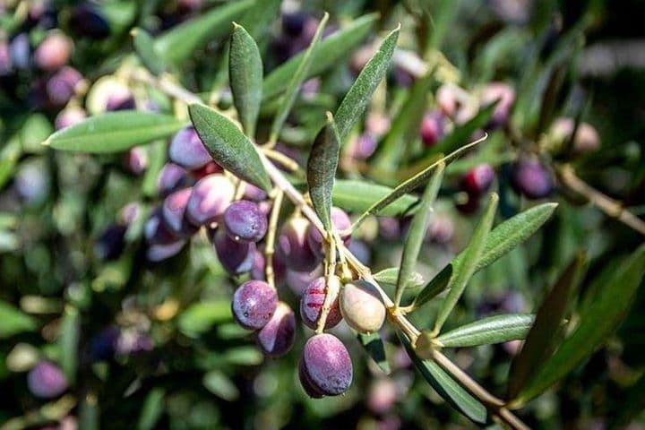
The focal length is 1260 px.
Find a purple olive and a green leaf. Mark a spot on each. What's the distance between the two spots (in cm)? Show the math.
Purple olive: pixel (325, 366), depth: about 38.8 cm
Green leaf: pixel (546, 329), depth: about 37.8 cm
Difference across the image: about 6.7 cm
Depth difference = 38.8 - 37.8 = 1.0 cm
Total distance = sqrt(difference across the image^2 + depth difference^2) = sqrt(6.7^2 + 1.0^2) = 6.8 cm
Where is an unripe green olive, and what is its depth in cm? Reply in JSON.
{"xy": [362, 306], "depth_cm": 37.9}
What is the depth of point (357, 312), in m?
0.38
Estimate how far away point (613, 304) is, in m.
0.37
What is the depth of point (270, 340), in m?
0.42
